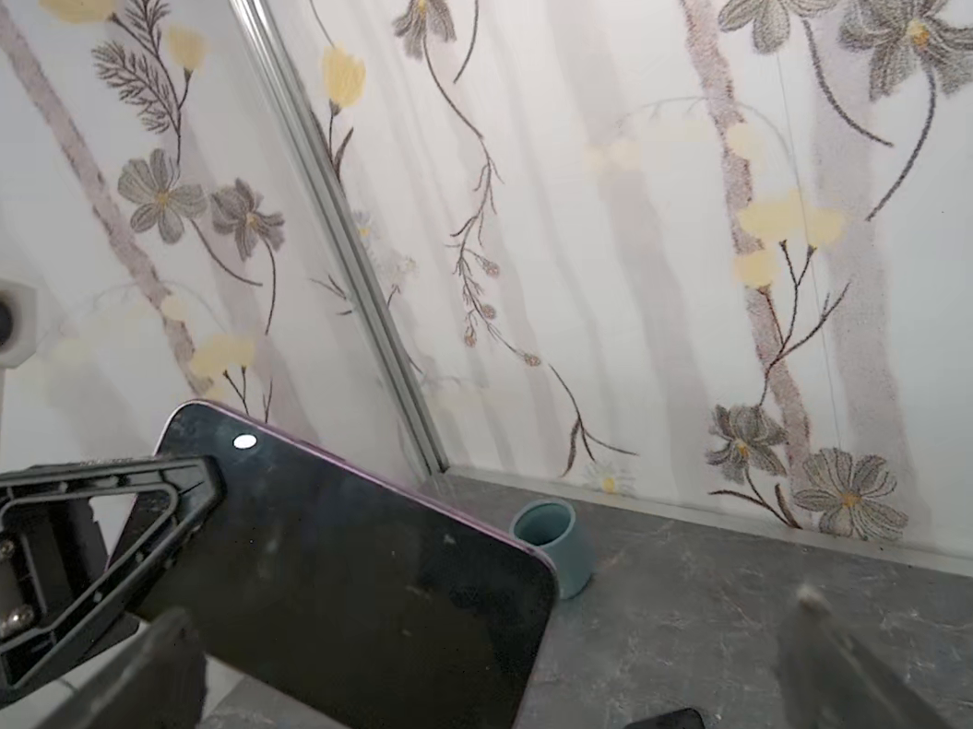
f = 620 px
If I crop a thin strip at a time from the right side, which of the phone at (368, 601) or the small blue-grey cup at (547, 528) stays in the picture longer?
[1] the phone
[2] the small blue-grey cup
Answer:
[1]
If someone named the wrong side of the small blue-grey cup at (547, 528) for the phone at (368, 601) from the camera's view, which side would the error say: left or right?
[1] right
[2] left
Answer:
[1]
